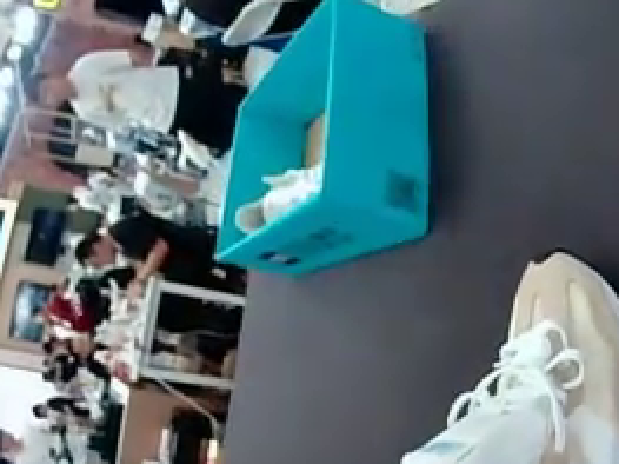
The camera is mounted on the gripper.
> Would you say pixel (x=540, y=236) or pixel (x=172, y=257) is farther from the camera?
Options: pixel (x=540, y=236) | pixel (x=172, y=257)
pixel (x=172, y=257)
> As seen in the photo, which lies farther from the camera: pixel (x=285, y=462) or pixel (x=493, y=448)?
Options: pixel (x=493, y=448) | pixel (x=285, y=462)
pixel (x=285, y=462)
> What is the distance between the camera and pixel (x=502, y=385)?
Options: 0.156 m | 0.083 m | 0.294 m
0.294 m
> hey which is further back, pixel (x=507, y=297) or pixel (x=478, y=399)
Options: pixel (x=507, y=297) | pixel (x=478, y=399)
pixel (x=507, y=297)
> If I drew a straight line from pixel (x=493, y=448) to pixel (x=478, y=399), how long would it be?
Options: 0.287 m | 0.063 m | 0.134 m | 0.029 m
0.063 m
> How far is pixel (x=540, y=236) away from pixel (x=172, y=257)?
Options: 2.843 m | 1.409 m
2.843 m
